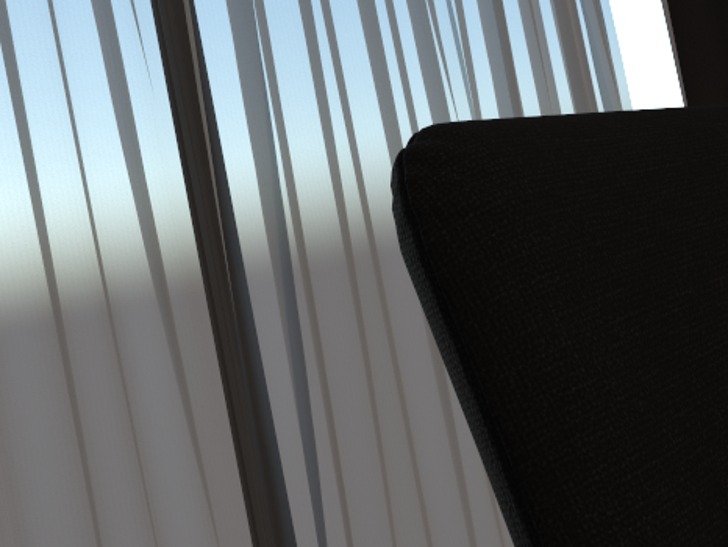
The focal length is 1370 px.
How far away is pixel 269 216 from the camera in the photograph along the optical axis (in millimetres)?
2783

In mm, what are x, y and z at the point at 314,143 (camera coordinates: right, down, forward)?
(-103, -278, 2983)

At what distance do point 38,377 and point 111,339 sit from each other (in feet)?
0.54

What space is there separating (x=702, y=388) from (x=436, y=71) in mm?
3079

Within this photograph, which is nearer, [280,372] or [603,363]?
[603,363]

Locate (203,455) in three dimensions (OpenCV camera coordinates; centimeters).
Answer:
(-28, 32, 262)

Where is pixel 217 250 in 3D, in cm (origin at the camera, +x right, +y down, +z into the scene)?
(-27, -5, 269)

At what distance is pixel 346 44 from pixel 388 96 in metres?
0.15

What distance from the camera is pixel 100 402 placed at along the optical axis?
242 centimetres

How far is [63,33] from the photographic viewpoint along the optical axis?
8.19 ft

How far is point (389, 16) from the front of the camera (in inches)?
131

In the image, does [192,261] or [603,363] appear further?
[192,261]

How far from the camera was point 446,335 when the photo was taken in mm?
337

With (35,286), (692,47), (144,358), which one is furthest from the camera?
(692,47)

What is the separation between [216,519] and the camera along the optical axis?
2.62m

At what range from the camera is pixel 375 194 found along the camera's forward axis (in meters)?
3.20

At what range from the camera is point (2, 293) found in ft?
7.53

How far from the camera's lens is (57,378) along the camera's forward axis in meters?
2.30

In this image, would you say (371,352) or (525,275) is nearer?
(525,275)

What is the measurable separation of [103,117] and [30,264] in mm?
330

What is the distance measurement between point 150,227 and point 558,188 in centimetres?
218

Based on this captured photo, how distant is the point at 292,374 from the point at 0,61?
84 cm

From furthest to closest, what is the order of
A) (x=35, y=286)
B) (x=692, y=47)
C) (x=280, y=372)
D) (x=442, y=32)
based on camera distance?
(x=692, y=47)
(x=442, y=32)
(x=280, y=372)
(x=35, y=286)
